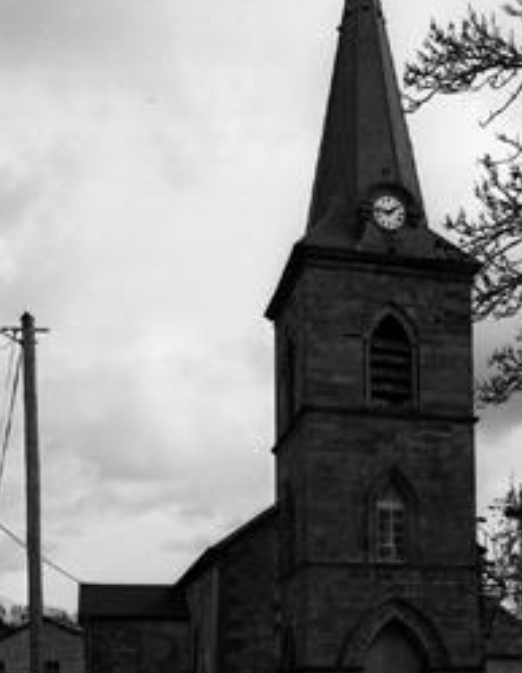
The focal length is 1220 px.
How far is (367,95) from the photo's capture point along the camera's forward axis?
33.7 meters

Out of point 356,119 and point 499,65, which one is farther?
point 356,119

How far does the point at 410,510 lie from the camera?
29.9 metres

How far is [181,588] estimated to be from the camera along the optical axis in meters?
46.2

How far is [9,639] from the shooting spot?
207ft

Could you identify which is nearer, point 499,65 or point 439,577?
point 499,65

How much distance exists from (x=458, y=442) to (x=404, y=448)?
4.71 feet

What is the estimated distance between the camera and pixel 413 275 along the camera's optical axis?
31.1m

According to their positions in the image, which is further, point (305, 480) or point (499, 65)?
point (305, 480)

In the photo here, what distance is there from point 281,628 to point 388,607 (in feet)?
14.9

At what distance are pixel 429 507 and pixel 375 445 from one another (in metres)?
2.05

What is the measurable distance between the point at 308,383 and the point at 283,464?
3.83 meters

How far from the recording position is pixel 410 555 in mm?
29570

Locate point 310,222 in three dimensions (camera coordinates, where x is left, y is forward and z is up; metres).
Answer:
(-1.39, 33.73, 3.06)

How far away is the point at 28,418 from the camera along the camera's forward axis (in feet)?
53.4

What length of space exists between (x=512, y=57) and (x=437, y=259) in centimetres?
1974

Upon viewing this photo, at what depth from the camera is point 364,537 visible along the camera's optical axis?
96.7 feet

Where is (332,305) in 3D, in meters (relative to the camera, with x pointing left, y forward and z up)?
(-1.80, 30.70, 0.75)

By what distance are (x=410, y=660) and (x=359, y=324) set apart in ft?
27.9

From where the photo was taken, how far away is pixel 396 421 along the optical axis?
30516mm

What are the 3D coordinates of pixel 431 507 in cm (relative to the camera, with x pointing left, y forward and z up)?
(-424, 2990, -424)
